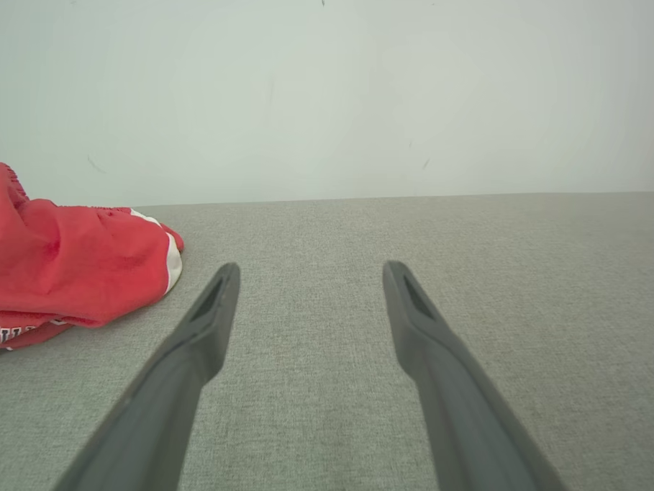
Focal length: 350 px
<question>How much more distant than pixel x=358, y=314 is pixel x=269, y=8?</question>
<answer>That's about 10.8 in.</answer>
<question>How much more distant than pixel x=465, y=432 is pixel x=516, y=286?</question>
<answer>That's about 9.4 in.</answer>
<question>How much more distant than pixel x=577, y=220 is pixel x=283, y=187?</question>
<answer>That's about 10.0 in.</answer>
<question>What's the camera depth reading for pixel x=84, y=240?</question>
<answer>10.0 in.</answer>
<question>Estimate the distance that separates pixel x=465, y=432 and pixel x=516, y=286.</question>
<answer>Around 10.8 in, point to point.</answer>
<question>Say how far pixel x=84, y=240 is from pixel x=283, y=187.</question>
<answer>Around 17.5 in, point to point.</answer>
